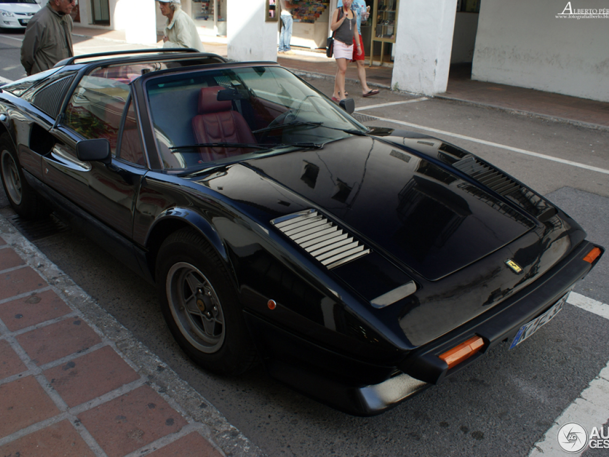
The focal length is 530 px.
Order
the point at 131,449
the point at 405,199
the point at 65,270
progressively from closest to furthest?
1. the point at 131,449
2. the point at 405,199
3. the point at 65,270

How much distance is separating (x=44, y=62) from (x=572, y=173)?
610cm

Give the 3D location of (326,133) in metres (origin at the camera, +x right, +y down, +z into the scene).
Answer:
(0.13, -0.58, 3.18)

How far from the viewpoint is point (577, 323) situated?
3.06 metres

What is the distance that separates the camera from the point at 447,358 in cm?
188

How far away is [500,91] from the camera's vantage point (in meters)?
10.7

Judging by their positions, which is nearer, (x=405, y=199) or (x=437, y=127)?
(x=405, y=199)

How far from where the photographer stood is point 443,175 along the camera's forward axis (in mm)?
2804

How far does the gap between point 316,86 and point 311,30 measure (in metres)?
6.88

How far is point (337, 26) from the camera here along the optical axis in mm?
8653

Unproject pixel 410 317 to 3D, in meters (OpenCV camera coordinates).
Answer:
(0.38, 0.33, 1.93)

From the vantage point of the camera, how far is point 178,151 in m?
2.76

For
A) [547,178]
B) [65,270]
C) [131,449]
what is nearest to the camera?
[131,449]

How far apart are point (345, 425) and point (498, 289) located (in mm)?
872

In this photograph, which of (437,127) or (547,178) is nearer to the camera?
(547,178)

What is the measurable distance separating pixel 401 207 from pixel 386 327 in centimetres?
74

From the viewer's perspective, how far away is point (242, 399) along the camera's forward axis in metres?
2.41

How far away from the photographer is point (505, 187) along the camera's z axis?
287cm

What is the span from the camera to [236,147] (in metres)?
2.86

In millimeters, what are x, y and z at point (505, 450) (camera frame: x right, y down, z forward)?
(819, 905, 2161)

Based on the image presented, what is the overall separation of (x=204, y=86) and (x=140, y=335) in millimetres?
1461

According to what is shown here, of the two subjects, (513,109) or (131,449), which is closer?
(131,449)

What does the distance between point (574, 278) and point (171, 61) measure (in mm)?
2871
